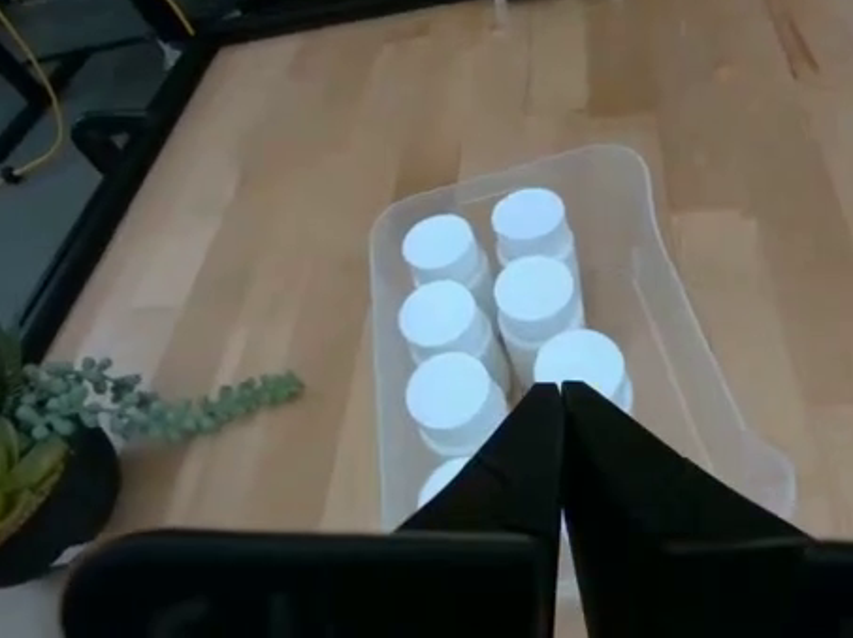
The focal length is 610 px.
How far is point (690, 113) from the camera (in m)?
0.424
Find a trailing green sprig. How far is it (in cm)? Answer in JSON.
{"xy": [78, 394], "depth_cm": 30.9}
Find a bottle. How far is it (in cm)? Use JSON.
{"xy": [539, 302], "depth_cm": 26.5}
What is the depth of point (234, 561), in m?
0.035
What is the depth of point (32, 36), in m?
2.932
